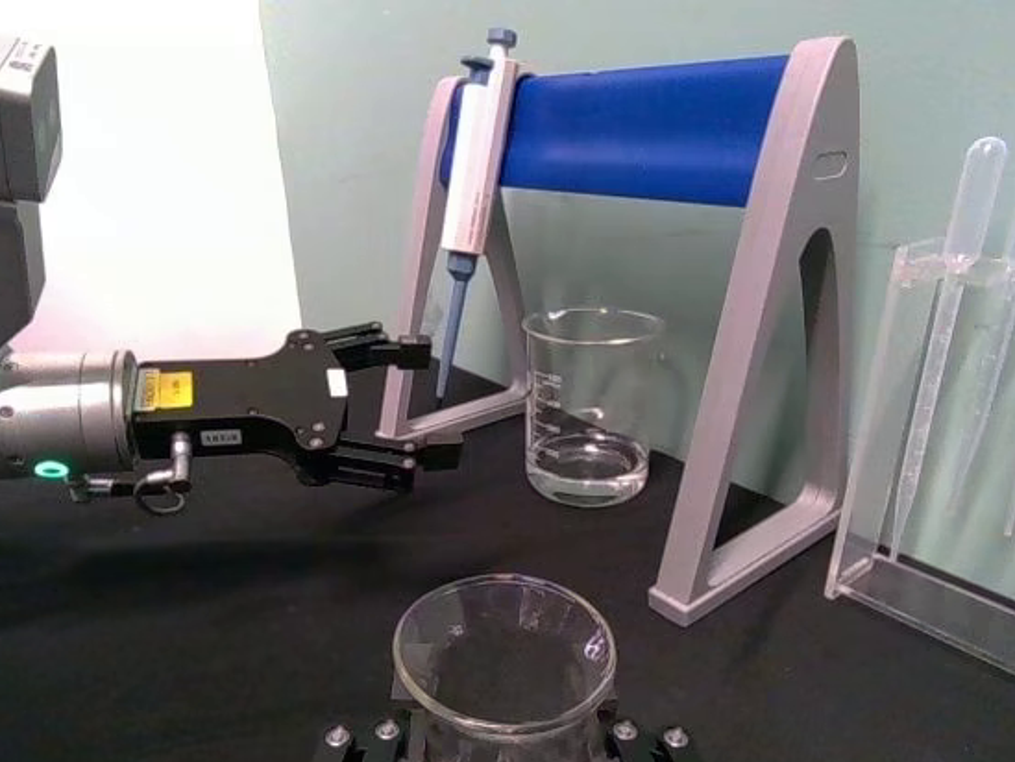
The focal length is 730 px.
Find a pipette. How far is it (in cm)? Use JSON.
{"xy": [986, 156], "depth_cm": 29.6}
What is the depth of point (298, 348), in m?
0.361
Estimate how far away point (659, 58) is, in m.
0.476
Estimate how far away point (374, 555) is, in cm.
44.3
